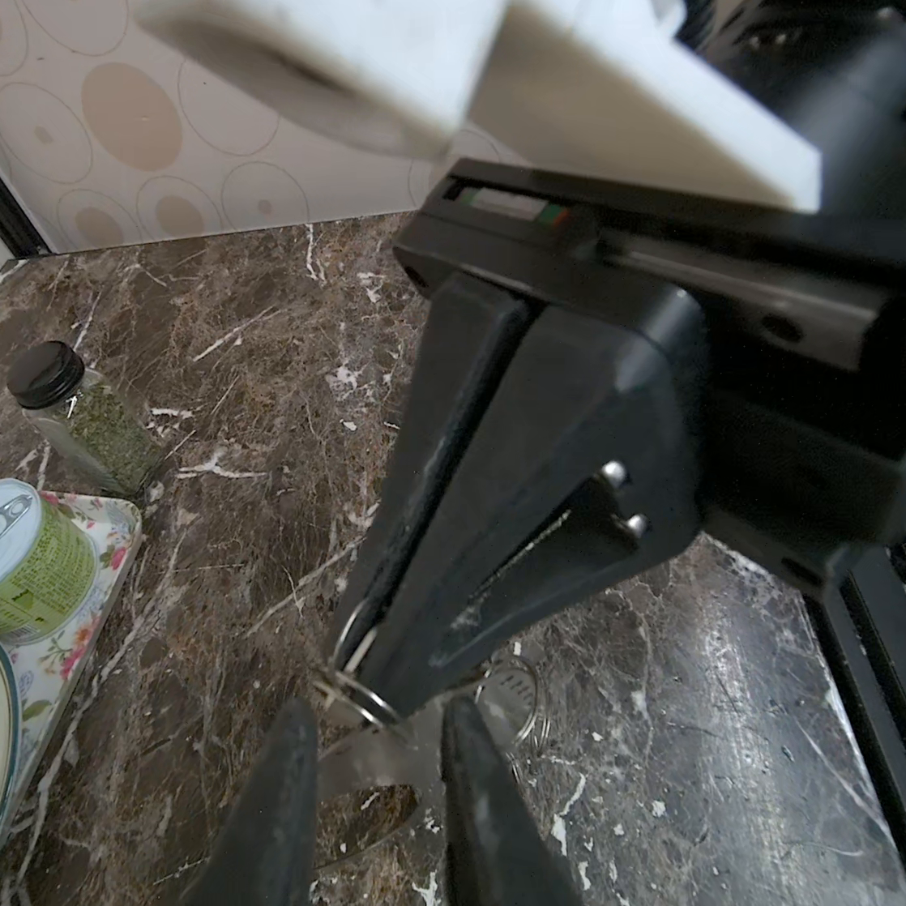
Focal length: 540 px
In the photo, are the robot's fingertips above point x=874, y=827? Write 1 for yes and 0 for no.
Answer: 1
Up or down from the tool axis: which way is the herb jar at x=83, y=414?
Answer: down
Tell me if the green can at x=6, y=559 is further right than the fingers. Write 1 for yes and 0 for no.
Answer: 0
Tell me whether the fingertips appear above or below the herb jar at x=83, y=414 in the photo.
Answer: below
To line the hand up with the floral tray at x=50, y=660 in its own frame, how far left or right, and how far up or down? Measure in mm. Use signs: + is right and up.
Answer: (-197, -182)
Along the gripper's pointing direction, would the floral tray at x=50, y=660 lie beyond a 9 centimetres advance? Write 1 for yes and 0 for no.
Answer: 1
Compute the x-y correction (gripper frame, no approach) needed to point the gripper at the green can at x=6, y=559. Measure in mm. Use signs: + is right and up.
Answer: (-206, -114)
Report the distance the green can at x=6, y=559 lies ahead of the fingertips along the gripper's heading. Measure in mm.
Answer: 175
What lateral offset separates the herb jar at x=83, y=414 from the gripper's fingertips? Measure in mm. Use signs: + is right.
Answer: -185
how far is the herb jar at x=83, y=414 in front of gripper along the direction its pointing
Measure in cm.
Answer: 24.5
